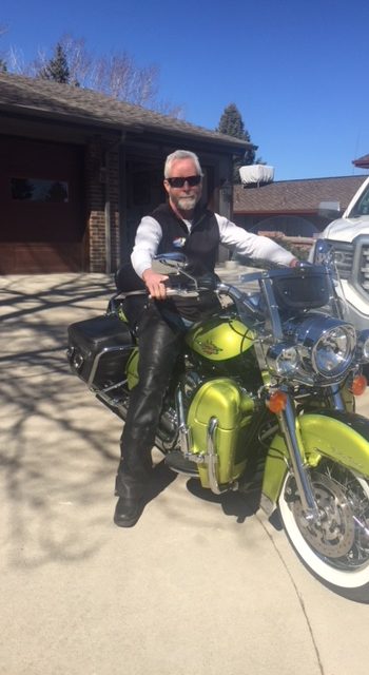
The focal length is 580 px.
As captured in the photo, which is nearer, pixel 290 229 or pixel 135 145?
pixel 290 229

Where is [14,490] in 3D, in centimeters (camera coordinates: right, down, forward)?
(-100, 90, 337)

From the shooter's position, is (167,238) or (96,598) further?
(167,238)

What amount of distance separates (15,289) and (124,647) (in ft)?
28.4

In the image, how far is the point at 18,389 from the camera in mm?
4996

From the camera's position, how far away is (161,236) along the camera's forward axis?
124 inches

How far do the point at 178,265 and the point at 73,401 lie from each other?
8.85 ft

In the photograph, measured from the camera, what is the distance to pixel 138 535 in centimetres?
301

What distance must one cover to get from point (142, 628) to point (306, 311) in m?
1.52

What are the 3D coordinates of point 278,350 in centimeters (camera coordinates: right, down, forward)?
(40, 6, 244)

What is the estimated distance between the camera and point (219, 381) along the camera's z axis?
288 cm

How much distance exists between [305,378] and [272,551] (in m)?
1.03

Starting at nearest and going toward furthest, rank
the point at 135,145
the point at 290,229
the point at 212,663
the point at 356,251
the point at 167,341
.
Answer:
the point at 212,663 < the point at 167,341 < the point at 290,229 < the point at 356,251 < the point at 135,145

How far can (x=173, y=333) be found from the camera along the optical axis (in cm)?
306

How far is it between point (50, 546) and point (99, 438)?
4.32 ft

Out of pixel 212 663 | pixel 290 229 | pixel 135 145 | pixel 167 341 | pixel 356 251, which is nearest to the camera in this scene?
pixel 212 663

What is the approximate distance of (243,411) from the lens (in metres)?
2.76

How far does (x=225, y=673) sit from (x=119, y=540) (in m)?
0.98

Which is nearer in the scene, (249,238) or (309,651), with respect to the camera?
(309,651)

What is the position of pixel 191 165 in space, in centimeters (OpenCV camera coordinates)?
(4, -92, 307)

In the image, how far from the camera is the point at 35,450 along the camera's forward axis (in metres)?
3.88

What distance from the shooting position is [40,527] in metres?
3.03

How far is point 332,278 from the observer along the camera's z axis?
9.28 ft
